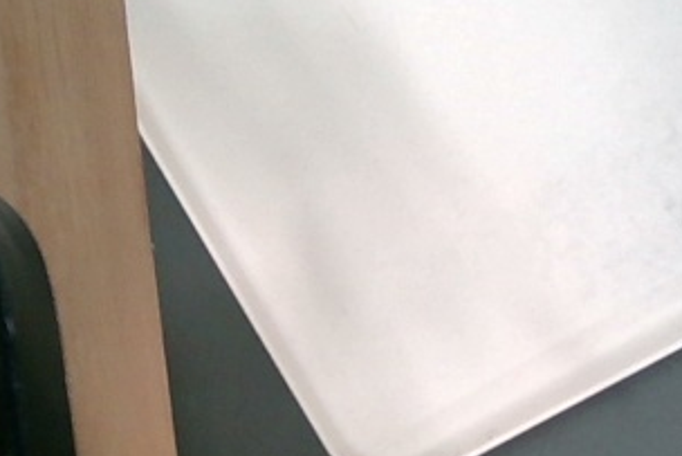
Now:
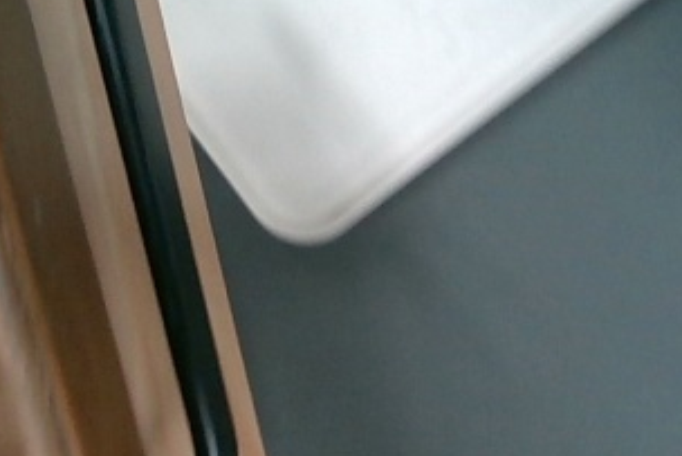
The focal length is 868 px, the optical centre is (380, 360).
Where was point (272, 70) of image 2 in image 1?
[370, 287]
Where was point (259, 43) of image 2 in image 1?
[358, 255]
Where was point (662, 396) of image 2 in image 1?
out of view
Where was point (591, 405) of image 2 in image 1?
out of view
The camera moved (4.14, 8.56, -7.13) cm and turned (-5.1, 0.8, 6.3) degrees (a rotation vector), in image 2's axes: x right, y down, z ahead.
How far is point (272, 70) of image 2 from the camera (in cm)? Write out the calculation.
In image 1: (370, 287)
Lens distortion: small
With the camera's turn undone = (370, 287) rotated by (5.1, -0.8, -6.3) degrees = (345, 211)
Parallax in y = 211 - 70 = 141 px
Pixels from centre = 211 - 360 = -149 px
Depth = (focal length · move down - pixels from centre · move ahead) / parallax = (868 · 8.56 - (-149) · (-7.13)) / 141 = (7430.08 - 1062.37) / 141 = 6367.71 / 141 = 45.2 cm
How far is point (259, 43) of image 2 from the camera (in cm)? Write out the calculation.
In image 1: (358, 255)
Lens distortion: small
With the camera's turn undone = (358, 255) rotated by (5.1, -0.8, -6.3) degrees = (330, 179)
Parallax in y = 179 - 43 = 136 px
Pixels from centre = 179 - 360 = -181 px
Depth = (focal length · move down - pixels from centre · move ahead) / parallax = (868 · 8.56 - (-181) · (-7.13)) / 136 = (7430.08 - 1290.53) / 136 = 6139.55 / 136 = 45.1 cm
